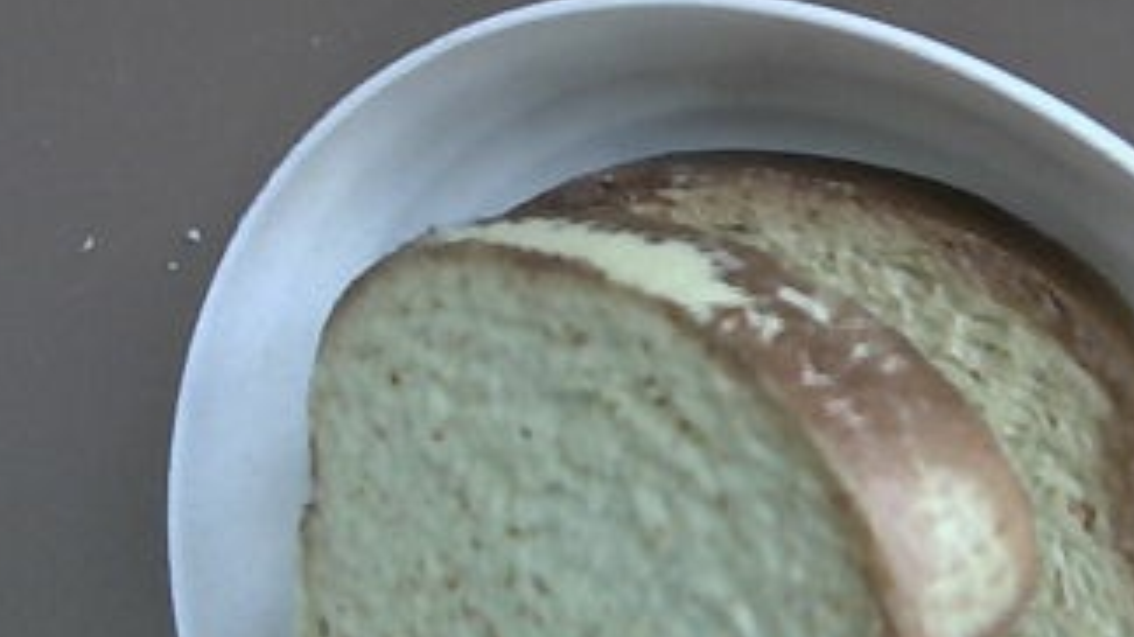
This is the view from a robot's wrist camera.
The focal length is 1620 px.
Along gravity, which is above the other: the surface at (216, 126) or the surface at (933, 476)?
surface at (933, 476)
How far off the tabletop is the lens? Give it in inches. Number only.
7.7
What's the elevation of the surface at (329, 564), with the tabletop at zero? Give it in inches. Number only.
2.9
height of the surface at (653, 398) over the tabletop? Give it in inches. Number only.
3.1
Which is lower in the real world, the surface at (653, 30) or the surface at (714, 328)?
surface at (653, 30)
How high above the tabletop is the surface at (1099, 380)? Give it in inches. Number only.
0.8
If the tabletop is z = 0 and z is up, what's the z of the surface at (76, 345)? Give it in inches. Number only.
0.0
